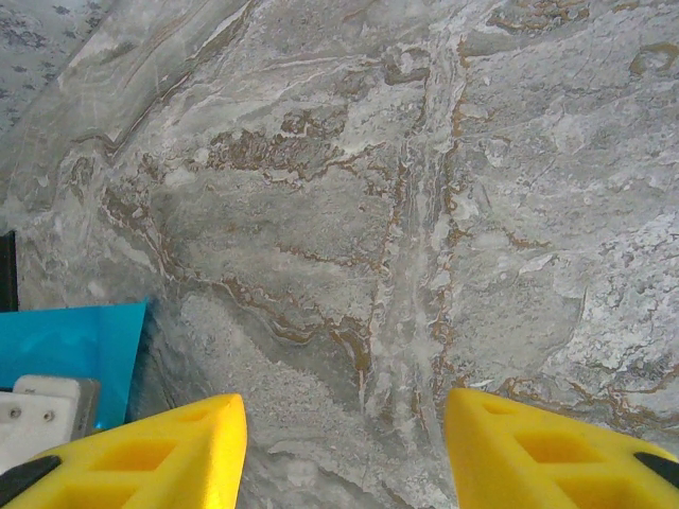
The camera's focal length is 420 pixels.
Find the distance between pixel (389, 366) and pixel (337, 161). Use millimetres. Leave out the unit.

115

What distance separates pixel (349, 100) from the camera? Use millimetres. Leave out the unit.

232

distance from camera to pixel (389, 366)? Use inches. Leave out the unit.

8.3

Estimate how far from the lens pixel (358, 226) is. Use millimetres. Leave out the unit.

226

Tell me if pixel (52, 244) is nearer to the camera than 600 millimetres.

Yes

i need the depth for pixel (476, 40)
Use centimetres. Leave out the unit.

19.2

